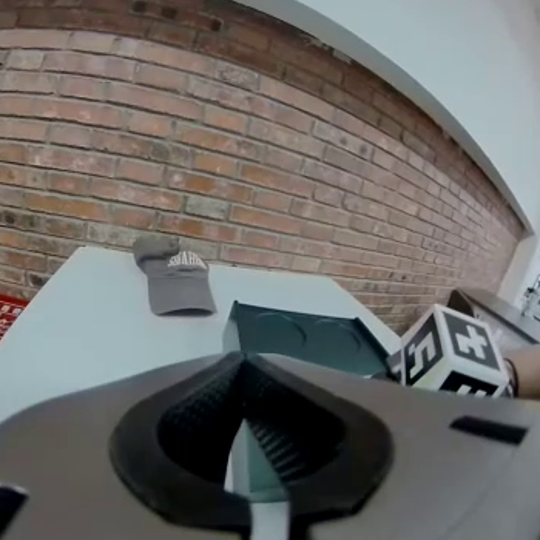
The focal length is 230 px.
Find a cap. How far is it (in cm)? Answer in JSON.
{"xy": [176, 273], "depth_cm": 43.3}
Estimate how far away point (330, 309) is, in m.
0.584
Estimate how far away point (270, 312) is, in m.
0.371
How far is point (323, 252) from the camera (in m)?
0.767
